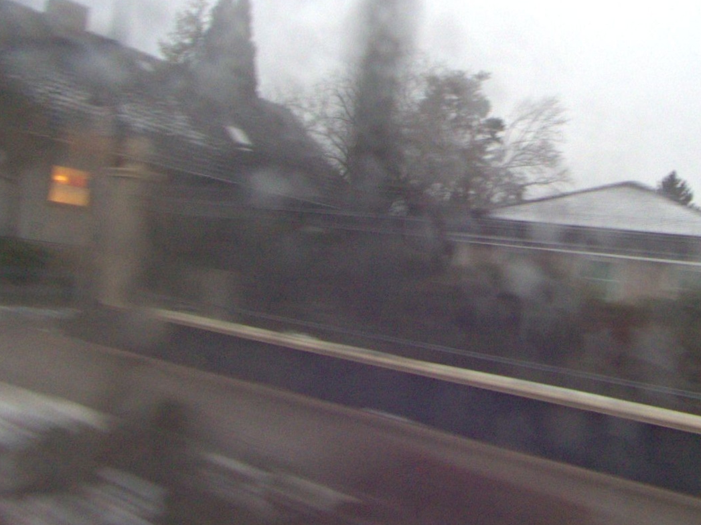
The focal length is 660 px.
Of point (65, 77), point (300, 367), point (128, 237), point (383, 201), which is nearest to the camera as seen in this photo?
point (300, 367)

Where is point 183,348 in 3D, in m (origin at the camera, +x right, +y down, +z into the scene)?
(-1.92, 0.97, 8.06)

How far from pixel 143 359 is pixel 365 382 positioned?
3.06 meters

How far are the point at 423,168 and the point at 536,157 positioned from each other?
2819cm

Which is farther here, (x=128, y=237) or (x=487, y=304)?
(x=128, y=237)

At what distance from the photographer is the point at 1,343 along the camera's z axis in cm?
823

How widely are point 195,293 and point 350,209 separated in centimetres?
338

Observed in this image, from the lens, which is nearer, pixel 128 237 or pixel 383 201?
pixel 383 201

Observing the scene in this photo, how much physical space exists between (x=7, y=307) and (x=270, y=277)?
452 centimetres

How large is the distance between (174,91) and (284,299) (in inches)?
590

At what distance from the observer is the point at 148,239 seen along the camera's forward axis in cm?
944

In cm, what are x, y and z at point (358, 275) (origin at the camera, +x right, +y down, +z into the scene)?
(12, 16, 796)

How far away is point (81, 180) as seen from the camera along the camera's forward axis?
23705 mm

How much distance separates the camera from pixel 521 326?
7.87 meters

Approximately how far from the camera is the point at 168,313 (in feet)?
27.2

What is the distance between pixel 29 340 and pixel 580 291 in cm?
669

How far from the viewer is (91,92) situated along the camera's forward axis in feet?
69.5

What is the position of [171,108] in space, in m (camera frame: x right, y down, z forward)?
(-5.96, -5.04, 23.86)

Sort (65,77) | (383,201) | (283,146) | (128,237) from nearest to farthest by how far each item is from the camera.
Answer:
(383,201) → (128,237) → (65,77) → (283,146)

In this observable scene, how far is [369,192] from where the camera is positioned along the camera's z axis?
7.99 meters

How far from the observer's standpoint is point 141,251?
9098mm

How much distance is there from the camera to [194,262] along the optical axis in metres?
10.2

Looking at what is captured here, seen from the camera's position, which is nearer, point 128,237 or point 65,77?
point 128,237
